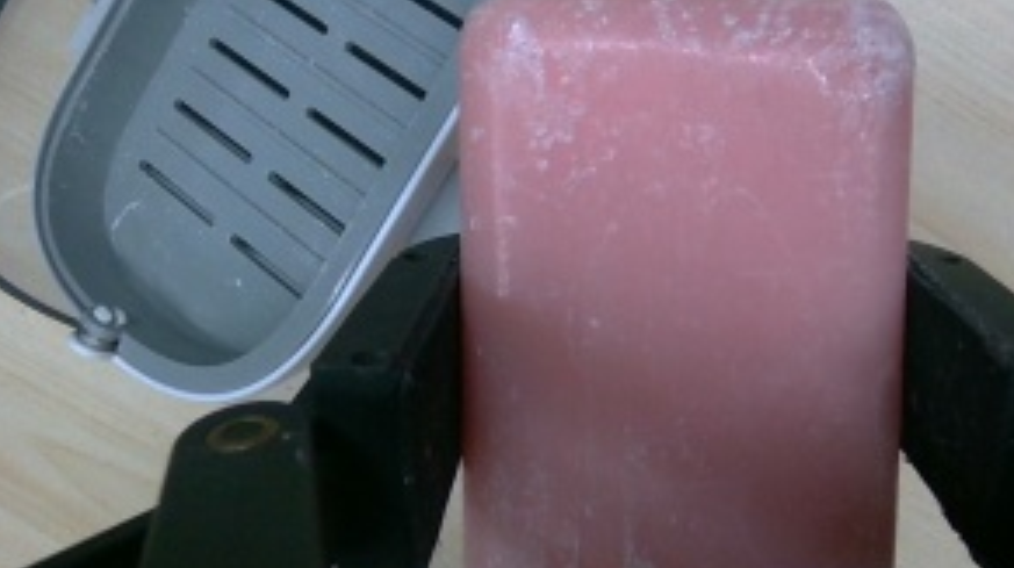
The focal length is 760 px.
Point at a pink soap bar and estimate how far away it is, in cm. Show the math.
Position in the image: (688, 120)
Edge pixels: (465, 313), (900, 313)
Size in the image = 900 - 465 = 435 px
Real size ≈ 4.6 cm
Depth = focal length · real size / size in the image = 760 · 4.6 / 435 = 8.0 cm
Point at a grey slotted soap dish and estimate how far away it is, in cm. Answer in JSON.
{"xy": [242, 158], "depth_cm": 17.1}
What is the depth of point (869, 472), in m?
0.080
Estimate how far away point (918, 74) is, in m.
0.195
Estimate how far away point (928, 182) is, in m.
0.198
